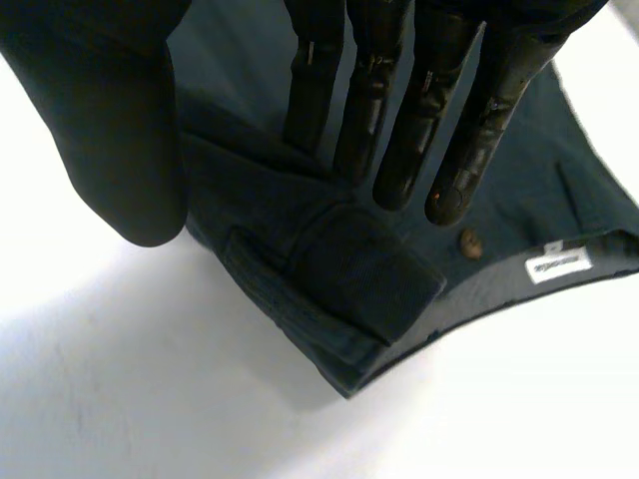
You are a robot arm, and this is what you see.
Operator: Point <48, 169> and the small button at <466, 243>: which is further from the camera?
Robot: small button at <466, 243>
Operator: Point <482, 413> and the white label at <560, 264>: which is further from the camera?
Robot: white label at <560, 264>
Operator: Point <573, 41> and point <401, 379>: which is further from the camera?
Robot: point <573, 41>
